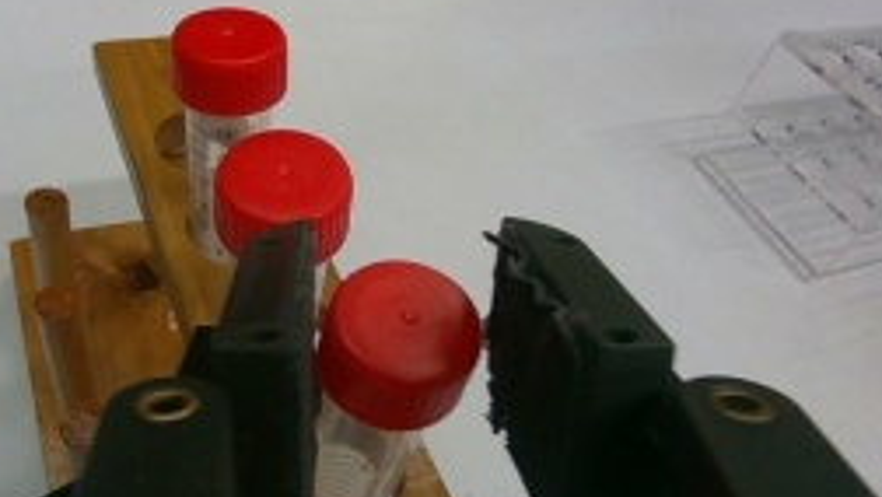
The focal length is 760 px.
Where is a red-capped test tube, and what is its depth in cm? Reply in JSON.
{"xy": [400, 337], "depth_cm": 8.9}
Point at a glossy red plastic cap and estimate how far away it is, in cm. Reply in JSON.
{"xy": [281, 183], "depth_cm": 10.1}
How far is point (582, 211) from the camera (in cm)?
32.7
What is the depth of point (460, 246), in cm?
30.0
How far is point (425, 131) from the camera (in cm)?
34.4
